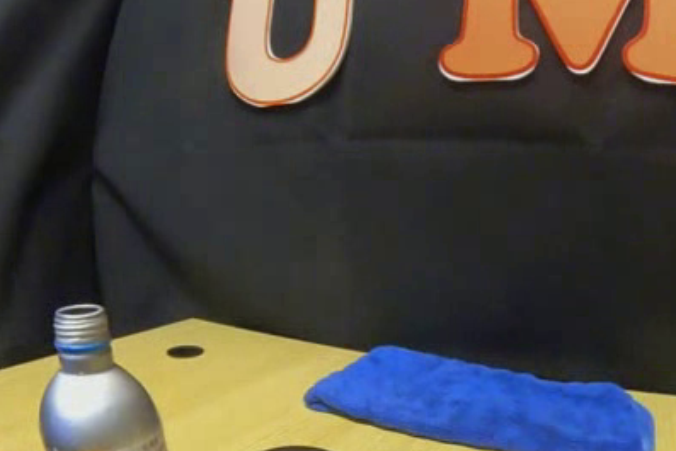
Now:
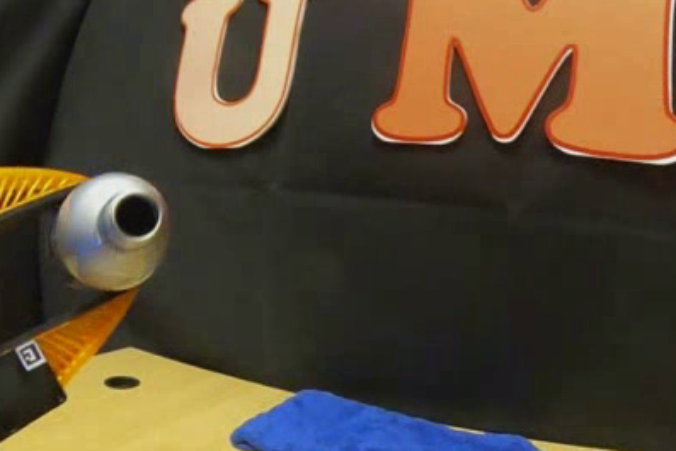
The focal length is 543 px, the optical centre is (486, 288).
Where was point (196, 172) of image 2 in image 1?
[254, 132]
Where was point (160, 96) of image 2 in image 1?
[210, 61]
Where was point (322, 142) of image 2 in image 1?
[386, 90]
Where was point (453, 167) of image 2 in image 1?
[528, 105]
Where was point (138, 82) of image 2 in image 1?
[186, 51]
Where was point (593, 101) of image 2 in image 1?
[669, 29]
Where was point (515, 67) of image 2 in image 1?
[585, 0]
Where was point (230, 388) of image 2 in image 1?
[300, 352]
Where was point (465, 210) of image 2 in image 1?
[545, 148]
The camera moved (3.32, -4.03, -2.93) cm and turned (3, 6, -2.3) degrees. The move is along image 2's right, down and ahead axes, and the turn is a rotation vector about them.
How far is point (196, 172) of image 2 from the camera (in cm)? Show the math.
In image 1: (254, 132)
Lens distortion: too large to triangulate
Depth by eye ≈ 73.6 cm
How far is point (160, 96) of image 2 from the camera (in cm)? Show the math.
In image 1: (210, 61)
Lens distortion: too large to triangulate
Depth by eye ≈ 75.2 cm
